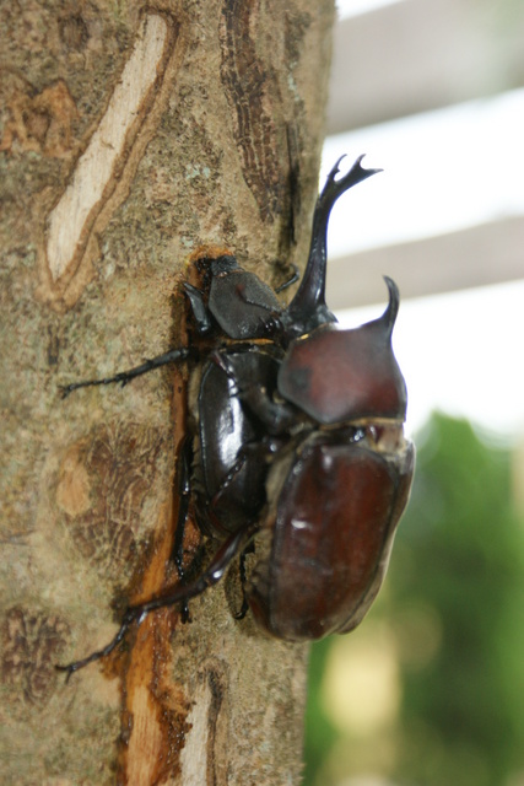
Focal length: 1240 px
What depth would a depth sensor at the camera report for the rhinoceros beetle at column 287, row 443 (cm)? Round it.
17 cm
